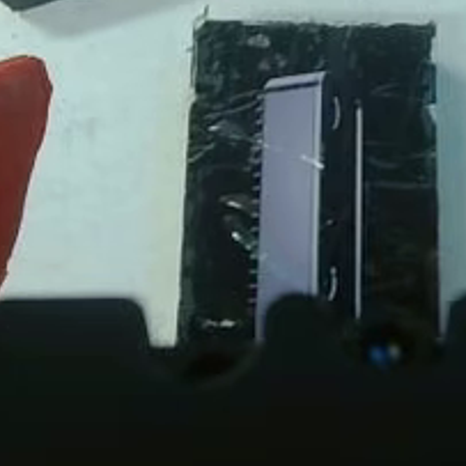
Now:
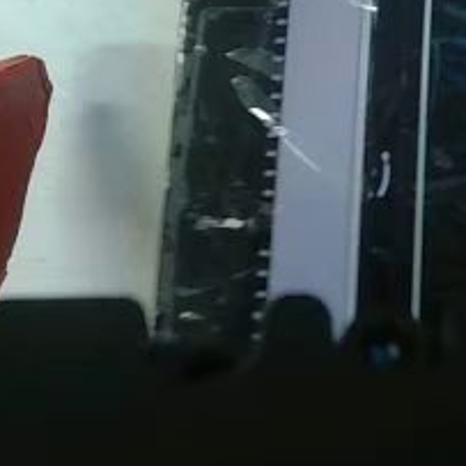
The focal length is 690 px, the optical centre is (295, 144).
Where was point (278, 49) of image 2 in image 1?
[255, 194]
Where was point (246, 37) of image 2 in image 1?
[232, 187]
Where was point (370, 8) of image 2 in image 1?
[319, 162]
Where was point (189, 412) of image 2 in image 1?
on the gripper
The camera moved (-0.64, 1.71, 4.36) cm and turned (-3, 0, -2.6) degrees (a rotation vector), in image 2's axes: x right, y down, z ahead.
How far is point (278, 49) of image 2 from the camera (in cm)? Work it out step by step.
Match in image 1: (255, 194)
Lens distortion: small
Without the rotation = (255, 194) rotated by (3, 0, 2.6) degrees = (254, 156)
Parallax in y = 156 - 49 = 107 px
Pixels from centre = 156 - 144 = 12 px
Depth = (focal length * move down - pixels from centre * move ahead) / parallax = (690 * 1.71 - 12 * 4.36) / 107 = (1179.9 - 52.32) / 107 = 1127.58 / 107 = 10.5 cm
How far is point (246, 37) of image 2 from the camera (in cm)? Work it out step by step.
Match in image 1: (232, 187)
Lens distortion: small
Without the rotation = (232, 187) rotated by (3, 0, 2.6) degrees = (231, 148)
Parallax in y = 148 - 37 = 111 px
Pixels from centre = 148 - 144 = 4 px
Depth = (focal length * move down - pixels from centre * move ahead) / parallax = (690 * 1.71 - 4 * 4.36) / 111 = (1179.9 - 17.44) / 111 = 1162.46 / 111 = 10.5 cm
